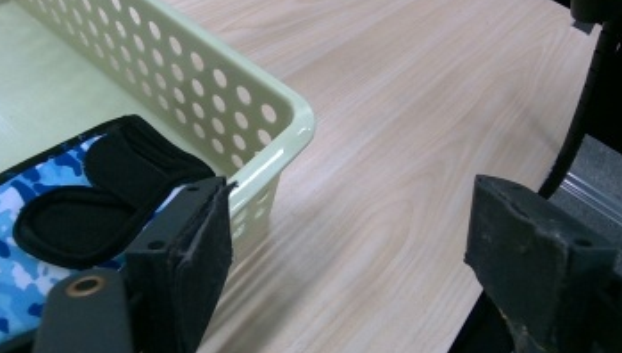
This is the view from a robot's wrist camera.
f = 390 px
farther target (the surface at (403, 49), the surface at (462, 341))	surface at (403, 49)
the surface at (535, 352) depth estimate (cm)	7.6
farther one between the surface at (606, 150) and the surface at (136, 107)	surface at (606, 150)
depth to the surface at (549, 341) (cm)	6.9
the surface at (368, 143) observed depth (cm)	26.5
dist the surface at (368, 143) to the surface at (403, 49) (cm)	12.3
